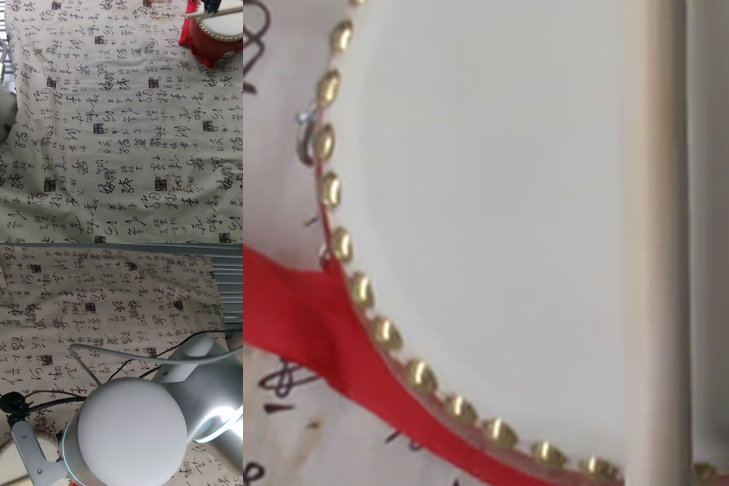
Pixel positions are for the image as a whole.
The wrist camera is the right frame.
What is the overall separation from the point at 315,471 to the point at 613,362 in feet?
0.518

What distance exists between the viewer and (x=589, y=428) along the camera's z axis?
0.263m

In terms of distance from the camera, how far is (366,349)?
376 mm

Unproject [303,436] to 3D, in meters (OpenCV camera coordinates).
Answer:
(-0.058, 0.063, 0.385)

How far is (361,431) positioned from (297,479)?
2.5 cm

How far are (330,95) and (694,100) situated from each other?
0.086 meters

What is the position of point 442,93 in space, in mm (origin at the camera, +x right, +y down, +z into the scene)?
(-10, -34, 273)

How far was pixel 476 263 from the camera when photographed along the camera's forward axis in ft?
0.881

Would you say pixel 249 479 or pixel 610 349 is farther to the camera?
pixel 249 479

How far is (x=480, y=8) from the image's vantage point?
0.896ft

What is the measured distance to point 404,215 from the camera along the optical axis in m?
0.272

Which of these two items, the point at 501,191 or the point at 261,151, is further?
the point at 261,151

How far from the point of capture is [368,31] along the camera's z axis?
27.9cm

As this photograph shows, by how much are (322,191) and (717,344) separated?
0.100 metres

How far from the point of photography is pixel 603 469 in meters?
0.268

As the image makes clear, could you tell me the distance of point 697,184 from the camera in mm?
263

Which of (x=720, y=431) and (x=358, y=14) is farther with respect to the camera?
(x=358, y=14)

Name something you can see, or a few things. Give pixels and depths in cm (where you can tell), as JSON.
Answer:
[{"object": "pale wooden stick", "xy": [653, 215]}, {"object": "red ribbon", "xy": [267, 316], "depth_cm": 38.1}]
